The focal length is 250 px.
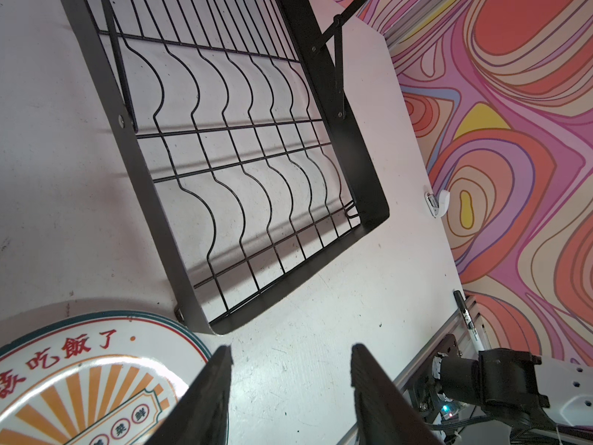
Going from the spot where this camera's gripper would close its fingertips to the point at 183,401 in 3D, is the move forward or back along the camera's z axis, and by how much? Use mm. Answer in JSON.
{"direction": "back", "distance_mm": 28}

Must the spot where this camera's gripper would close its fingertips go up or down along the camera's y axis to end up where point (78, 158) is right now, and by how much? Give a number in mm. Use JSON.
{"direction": "up", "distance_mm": 97}

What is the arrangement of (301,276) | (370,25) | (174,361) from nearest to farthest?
(174,361)
(301,276)
(370,25)

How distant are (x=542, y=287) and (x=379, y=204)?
0.513 metres

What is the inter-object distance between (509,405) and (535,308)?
0.359 m

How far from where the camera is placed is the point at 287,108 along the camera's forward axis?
1.097ft

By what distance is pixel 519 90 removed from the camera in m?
0.567

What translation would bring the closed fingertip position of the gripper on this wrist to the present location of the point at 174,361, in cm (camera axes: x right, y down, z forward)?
(-9.6, 5.4, 10.4)

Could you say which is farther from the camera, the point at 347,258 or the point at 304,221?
the point at 347,258

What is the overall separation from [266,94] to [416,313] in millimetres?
428

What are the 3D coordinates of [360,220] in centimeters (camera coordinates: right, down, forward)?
(9.8, -0.4, 38.3)

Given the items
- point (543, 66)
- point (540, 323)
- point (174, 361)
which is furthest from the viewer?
point (540, 323)

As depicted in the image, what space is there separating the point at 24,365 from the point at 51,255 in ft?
0.211

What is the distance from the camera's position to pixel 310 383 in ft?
0.944

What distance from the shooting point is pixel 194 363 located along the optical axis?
0.679 ft

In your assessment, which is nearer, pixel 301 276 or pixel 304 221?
pixel 301 276

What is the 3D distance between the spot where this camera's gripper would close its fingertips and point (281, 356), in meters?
0.197

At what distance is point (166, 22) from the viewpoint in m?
0.248

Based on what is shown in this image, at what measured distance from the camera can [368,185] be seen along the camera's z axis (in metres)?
0.361

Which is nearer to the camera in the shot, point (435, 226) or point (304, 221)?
point (304, 221)

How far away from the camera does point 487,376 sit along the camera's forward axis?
372 millimetres

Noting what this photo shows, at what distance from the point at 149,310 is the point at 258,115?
0.226m

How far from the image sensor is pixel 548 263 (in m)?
0.562

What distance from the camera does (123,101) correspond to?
0.512ft

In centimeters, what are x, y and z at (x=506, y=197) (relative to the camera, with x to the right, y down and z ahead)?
(50.2, -5.7, 60.4)

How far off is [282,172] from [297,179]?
0.026 meters

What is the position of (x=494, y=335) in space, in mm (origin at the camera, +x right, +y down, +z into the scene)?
(507, 269, 650)
